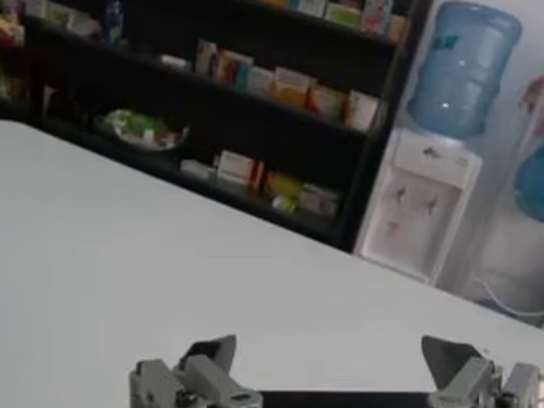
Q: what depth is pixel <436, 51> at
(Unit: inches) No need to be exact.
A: 59 in
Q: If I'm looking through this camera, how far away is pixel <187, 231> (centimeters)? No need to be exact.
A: 63 cm
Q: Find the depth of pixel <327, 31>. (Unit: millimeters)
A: 1863 mm
